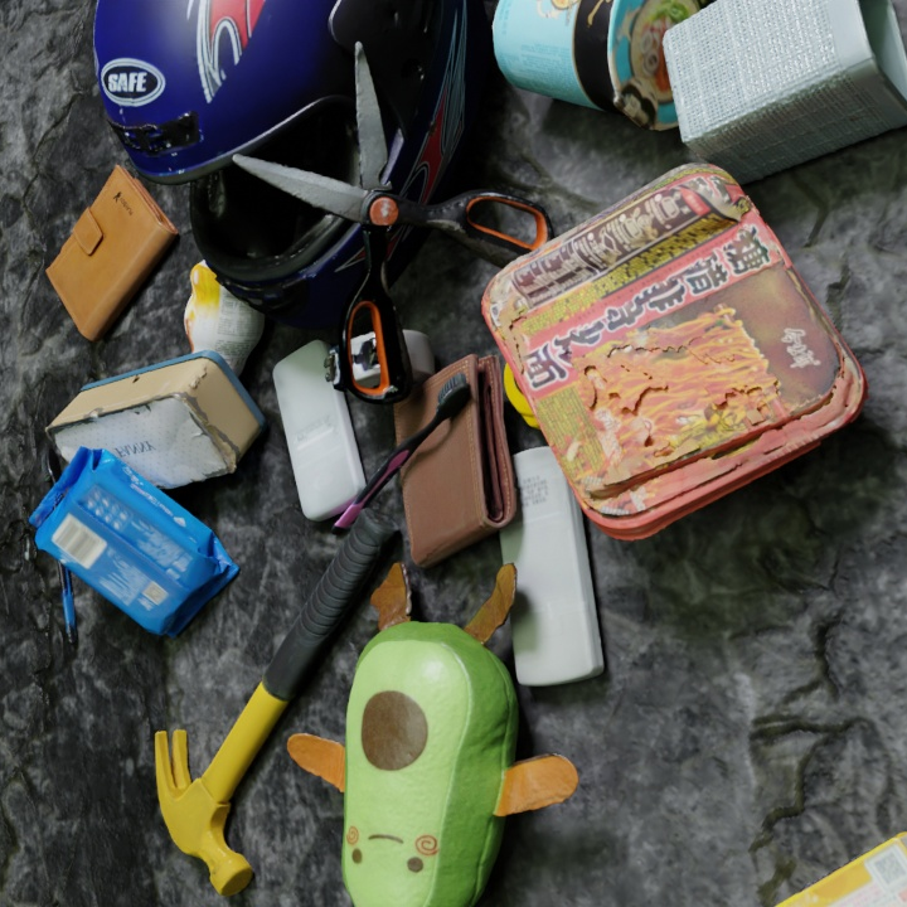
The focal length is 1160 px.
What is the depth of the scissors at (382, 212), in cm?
73.8
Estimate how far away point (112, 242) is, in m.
1.04
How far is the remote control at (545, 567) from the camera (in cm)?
73.4
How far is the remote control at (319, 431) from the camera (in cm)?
87.2
